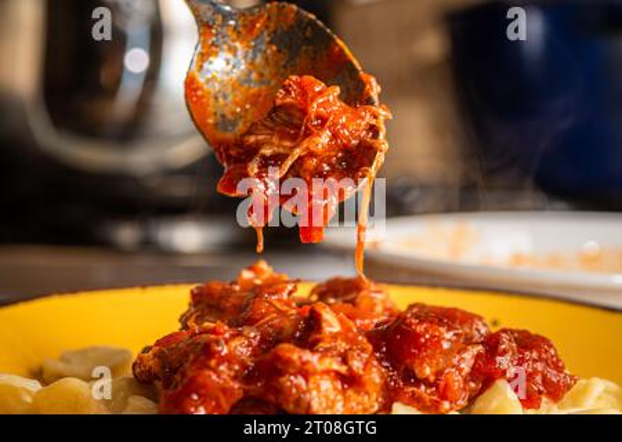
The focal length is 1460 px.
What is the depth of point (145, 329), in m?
0.393
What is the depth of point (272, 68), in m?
0.363
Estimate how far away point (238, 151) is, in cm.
35.5
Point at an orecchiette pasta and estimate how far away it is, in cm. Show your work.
Position in the image: (87, 363)
Edges: (43, 369), (130, 357)
Size in the image = sqrt((130 - 43)**2 + (369 - 357)**2) = 88 px
Real size ~ 2.2 cm
Distance = focal length * real size / size in the image = 1460 * 2.2 / 88 = 36.5 cm
